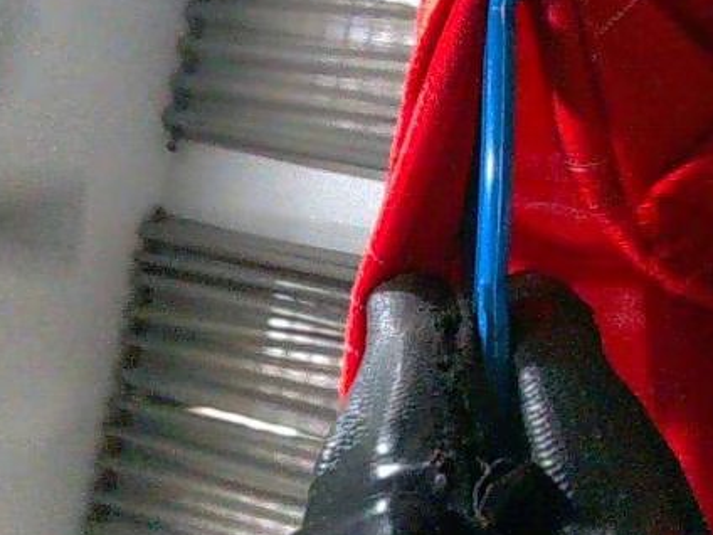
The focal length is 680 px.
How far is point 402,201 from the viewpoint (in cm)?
9.5

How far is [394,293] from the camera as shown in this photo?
85mm

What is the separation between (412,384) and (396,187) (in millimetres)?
35

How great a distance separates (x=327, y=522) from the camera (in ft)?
0.205

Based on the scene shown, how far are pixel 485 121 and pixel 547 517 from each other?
4.7 centimetres

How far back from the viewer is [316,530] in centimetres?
6.3

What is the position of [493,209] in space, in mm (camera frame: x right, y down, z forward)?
(17, -7, 81)

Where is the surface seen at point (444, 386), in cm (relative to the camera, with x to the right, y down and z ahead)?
(0.9, 1.2, 6.9)

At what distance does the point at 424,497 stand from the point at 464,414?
0.010 metres

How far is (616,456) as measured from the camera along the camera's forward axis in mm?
62

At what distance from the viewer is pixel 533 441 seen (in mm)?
65

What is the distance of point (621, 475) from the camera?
0.061m

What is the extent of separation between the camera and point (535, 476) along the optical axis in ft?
0.202

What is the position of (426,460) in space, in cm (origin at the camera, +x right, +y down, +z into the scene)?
(0.7, 1.8, 6.2)

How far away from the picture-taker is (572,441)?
0.064 metres
